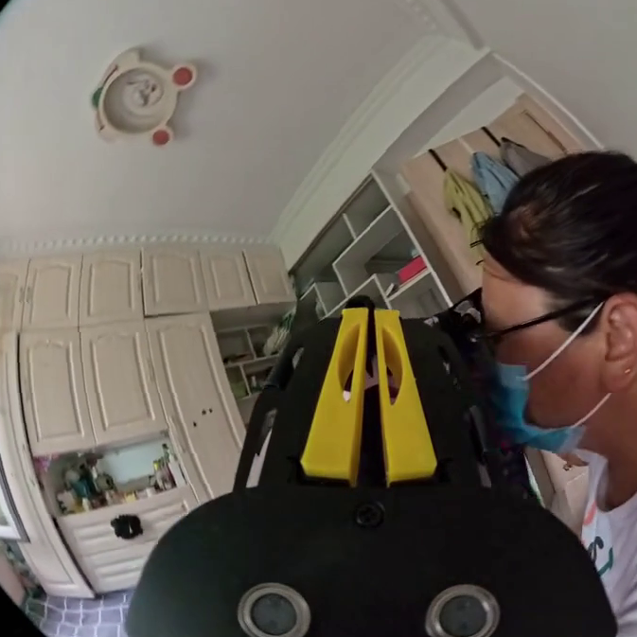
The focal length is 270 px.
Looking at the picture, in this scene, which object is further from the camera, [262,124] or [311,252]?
[311,252]

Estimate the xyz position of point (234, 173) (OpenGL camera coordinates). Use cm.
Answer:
(-100.8, 159.3, -270.3)

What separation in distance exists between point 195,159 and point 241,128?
1.861ft

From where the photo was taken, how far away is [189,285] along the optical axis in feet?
10.025

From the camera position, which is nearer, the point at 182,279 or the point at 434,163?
the point at 434,163

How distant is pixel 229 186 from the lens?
2.857 meters

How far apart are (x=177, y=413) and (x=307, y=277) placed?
2480mm

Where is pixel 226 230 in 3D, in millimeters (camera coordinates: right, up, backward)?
(-1305, 1189, -3515)

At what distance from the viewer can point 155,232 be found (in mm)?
2952

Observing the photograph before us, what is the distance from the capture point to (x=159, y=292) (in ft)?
9.164

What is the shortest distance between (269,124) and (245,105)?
0.350 m

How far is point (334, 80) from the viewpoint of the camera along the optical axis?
1971 mm

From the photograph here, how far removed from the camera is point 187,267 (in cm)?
311.6

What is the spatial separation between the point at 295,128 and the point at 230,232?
67.00 inches

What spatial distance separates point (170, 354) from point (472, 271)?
3007 millimetres

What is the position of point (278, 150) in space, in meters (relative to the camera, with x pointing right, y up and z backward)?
(-0.515, 1.850, -2.629)

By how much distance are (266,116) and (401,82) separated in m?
1.433

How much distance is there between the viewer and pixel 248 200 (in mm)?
3180

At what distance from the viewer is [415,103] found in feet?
6.603

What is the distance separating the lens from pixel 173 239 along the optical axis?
3132 mm
